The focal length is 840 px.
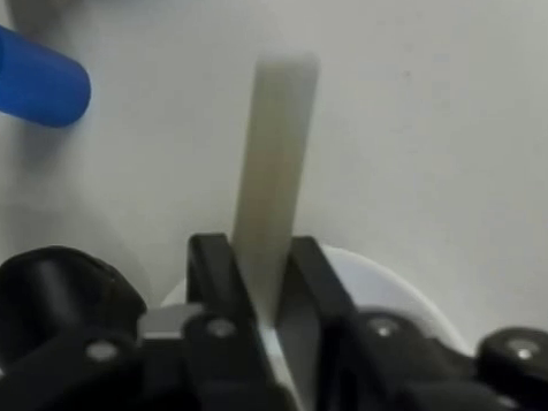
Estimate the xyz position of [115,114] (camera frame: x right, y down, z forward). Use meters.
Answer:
(-0.063, -0.037, 0.333)

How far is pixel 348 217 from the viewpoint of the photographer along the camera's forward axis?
0.302 metres

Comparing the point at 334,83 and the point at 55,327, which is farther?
the point at 334,83

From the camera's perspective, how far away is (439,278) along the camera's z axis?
291 millimetres

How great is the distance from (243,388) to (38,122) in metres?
0.247

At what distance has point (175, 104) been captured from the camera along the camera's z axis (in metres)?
0.325

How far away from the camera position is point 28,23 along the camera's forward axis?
34.9 cm

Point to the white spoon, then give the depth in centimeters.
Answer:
(273, 169), 16.4 centimeters

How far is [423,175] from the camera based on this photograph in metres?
0.295

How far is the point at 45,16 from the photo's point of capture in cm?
34.7

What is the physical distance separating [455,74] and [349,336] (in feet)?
0.588

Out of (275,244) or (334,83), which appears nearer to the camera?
(275,244)

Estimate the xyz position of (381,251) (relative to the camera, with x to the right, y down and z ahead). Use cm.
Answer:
(3.5, 1.5, 29.7)

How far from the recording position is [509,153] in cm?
28.8

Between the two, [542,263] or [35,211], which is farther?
[35,211]

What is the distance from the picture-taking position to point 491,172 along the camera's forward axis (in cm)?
28.9

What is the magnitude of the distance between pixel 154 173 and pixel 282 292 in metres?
0.166

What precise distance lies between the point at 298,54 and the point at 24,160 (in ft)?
0.403

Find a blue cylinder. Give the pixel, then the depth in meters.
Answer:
[15, 73], 0.286 meters
